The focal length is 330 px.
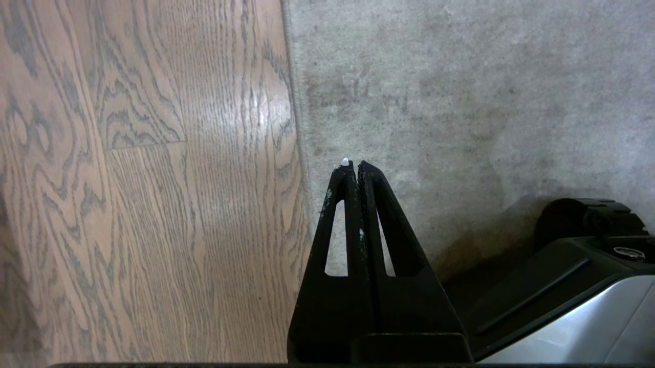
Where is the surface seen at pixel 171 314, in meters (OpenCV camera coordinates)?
(-0.251, 0.205, 0.549)

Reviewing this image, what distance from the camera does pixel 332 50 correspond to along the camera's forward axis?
45.1 cm

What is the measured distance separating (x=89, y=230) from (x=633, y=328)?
662 millimetres

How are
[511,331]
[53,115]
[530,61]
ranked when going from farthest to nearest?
1. [53,115]
2. [530,61]
3. [511,331]

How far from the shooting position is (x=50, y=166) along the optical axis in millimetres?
505

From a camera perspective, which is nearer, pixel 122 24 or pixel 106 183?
pixel 122 24

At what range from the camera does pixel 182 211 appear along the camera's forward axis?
0.511 metres

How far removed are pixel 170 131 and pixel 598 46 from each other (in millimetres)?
591

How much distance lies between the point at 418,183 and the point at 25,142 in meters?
0.577

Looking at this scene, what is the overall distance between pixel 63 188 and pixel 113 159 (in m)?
0.095

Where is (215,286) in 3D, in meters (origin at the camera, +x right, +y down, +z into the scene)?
(-0.175, 0.156, 0.536)

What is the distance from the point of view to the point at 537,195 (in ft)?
1.597

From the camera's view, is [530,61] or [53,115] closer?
[530,61]

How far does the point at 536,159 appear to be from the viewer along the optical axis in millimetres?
476

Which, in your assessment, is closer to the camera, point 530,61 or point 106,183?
point 530,61

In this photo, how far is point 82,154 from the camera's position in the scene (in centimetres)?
49.8

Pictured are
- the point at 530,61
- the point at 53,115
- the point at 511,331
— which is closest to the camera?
the point at 511,331

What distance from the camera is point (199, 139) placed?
48.6 cm

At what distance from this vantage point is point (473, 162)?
47.9cm

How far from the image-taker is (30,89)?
0.482m

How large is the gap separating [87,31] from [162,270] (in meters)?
0.355

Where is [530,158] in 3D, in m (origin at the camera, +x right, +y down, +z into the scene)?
(0.290, -0.042, 0.476)

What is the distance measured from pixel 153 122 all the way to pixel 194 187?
0.108 m
